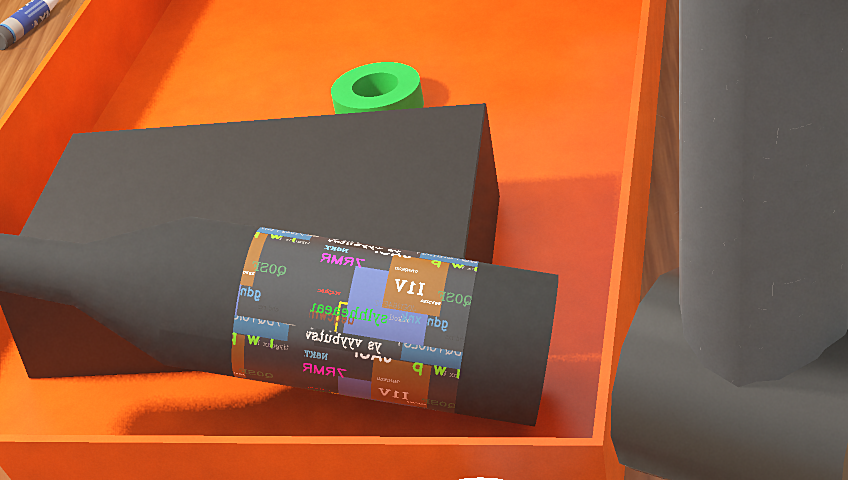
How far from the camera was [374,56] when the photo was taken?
1.128 m

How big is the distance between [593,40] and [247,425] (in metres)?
0.423

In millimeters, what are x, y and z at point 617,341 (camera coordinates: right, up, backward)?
(91, -48, -736)

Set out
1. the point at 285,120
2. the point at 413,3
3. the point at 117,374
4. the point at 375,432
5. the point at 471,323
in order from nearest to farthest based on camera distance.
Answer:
the point at 471,323, the point at 375,432, the point at 117,374, the point at 285,120, the point at 413,3

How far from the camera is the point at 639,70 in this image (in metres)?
0.914

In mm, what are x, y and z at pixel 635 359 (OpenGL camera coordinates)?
(68, -38, -499)

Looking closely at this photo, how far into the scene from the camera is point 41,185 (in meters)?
1.025

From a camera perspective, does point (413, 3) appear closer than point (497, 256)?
No

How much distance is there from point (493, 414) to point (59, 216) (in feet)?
0.950

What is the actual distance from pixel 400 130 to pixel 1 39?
45.9 centimetres

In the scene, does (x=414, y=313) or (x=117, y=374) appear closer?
(x=414, y=313)

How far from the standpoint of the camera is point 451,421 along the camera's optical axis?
79.9cm

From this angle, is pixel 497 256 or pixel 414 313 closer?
pixel 414 313

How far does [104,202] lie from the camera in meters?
0.891

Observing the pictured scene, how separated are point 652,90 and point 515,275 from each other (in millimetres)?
272

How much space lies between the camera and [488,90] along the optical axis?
106.4cm

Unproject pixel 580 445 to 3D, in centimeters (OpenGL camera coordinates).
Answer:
(6.7, -8.8, -66.7)

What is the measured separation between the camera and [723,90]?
1.434 ft

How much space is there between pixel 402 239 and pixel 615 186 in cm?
18.6

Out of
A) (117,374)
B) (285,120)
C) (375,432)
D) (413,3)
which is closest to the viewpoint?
(375,432)

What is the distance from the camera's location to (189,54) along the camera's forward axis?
46.21 inches

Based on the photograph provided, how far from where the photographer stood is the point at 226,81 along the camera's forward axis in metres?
1.130

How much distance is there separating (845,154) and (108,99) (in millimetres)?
773
